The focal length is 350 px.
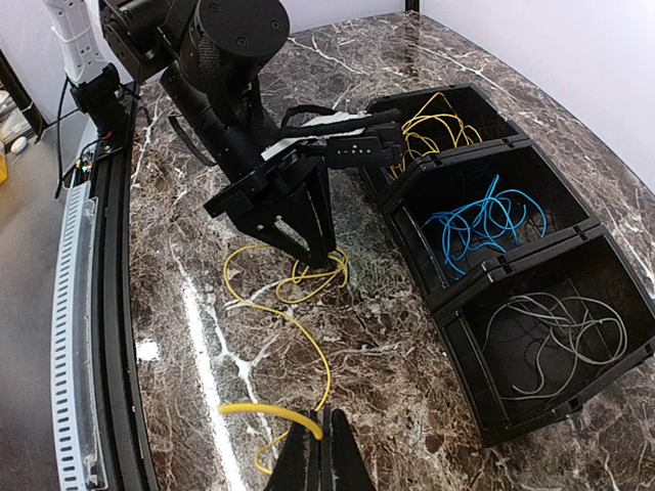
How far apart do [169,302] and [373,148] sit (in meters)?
0.263

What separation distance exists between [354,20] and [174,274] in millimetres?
717

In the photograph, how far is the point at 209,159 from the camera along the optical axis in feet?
1.555

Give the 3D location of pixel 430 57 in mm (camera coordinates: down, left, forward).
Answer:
(-359, -214, 579)

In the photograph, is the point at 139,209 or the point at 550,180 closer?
the point at 550,180

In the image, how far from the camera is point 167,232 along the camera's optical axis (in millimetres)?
404

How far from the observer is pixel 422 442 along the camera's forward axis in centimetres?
24.7

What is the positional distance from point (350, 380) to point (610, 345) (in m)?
0.258

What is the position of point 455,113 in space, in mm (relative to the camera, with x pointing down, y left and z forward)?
(-169, -174, 399)

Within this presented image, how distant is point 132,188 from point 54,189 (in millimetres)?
200

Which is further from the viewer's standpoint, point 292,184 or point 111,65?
point 111,65

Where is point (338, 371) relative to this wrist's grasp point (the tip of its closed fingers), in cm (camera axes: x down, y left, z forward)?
(5.7, -1.7, 19.7)

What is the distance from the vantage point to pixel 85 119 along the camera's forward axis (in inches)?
24.91

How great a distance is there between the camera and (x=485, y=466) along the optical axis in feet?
0.739

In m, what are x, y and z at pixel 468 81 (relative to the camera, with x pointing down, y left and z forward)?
(-0.285, -0.259, 0.523)

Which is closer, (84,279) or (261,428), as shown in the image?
(261,428)

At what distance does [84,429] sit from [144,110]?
1.856 ft

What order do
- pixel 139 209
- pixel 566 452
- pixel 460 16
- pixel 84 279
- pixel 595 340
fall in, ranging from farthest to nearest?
pixel 460 16 > pixel 139 209 > pixel 84 279 > pixel 595 340 > pixel 566 452

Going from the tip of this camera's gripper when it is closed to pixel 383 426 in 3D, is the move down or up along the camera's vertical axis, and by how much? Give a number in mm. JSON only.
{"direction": "down", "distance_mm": 95}

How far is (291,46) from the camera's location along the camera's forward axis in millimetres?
664

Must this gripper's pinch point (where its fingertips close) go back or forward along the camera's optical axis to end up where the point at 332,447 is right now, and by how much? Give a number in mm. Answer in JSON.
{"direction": "back", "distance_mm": 21}

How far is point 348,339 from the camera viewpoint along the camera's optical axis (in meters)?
0.307

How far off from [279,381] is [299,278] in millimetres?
104

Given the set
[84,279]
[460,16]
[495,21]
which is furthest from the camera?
[460,16]

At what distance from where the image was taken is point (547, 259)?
237mm

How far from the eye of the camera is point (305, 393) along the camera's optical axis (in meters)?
0.283

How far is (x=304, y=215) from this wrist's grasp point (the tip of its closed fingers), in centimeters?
18.7
